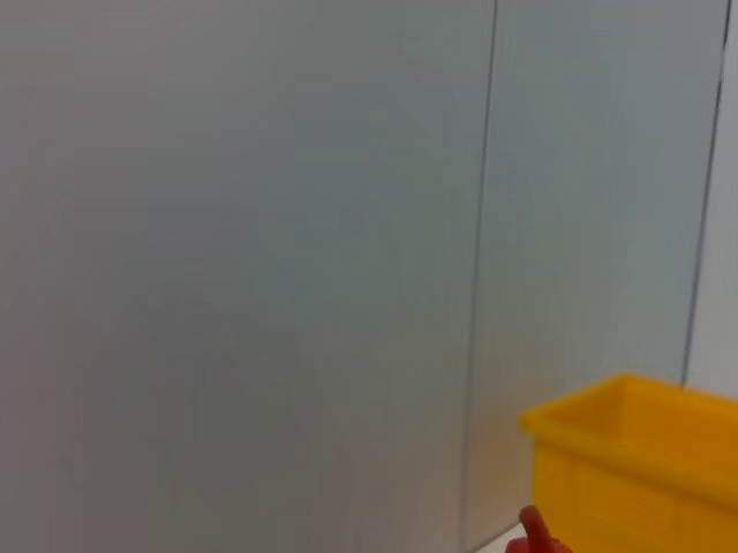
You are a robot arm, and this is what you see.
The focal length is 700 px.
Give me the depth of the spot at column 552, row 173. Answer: about 499mm
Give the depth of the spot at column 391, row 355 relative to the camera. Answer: about 399mm
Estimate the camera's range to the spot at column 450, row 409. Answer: about 450mm
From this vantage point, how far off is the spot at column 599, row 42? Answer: about 517mm
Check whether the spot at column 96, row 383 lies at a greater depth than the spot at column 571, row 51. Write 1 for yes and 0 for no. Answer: 0
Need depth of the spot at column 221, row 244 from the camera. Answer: about 304mm
